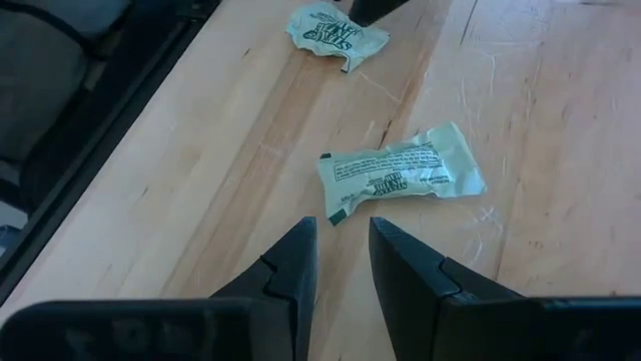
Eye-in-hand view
How far back from the lens is the spot at pixel (187, 284), in inches? Round it. 5 in.
The spot at pixel (605, 174) — depth, in inches? Round it. 4 in.
Range to the spot at pixel (565, 113), in inches? Round it. 5 in.
How far away from the viewer does the spot at pixel (321, 176) sit, in inches? Round it. 5 in.
please estimate depth for the spot at pixel (421, 114)
(Unit: inches) Round it. 6 in.
What's the distance to the spot at pixel (248, 213) from the camera position, in inches? Round it. 5 in.
Q: distance between the spot at pixel (605, 174) and the spot at pixel (565, 113), in inches? Round it. 1 in.
